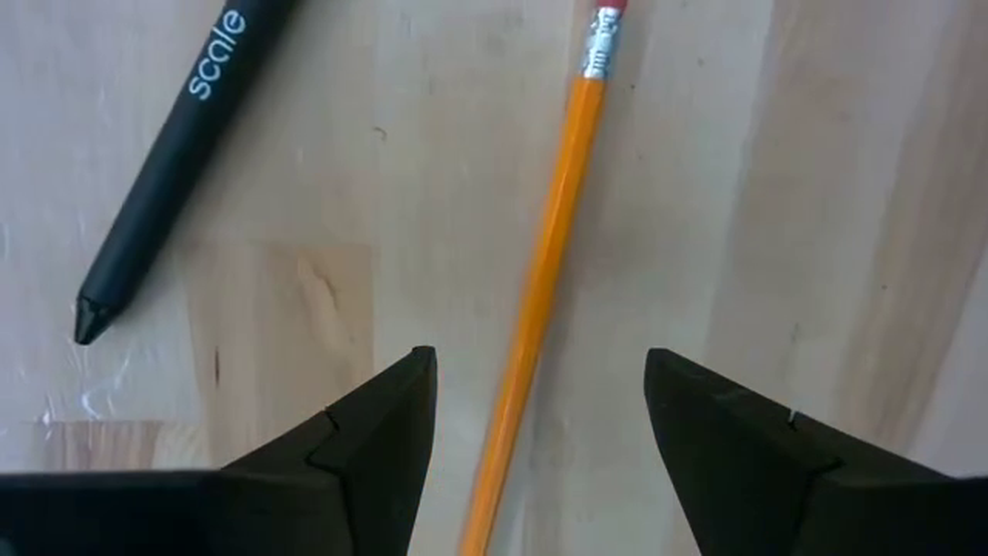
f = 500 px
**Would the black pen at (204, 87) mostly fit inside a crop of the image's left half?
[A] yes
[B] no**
A

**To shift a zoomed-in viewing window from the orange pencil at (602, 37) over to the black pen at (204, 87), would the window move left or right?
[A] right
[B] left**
B

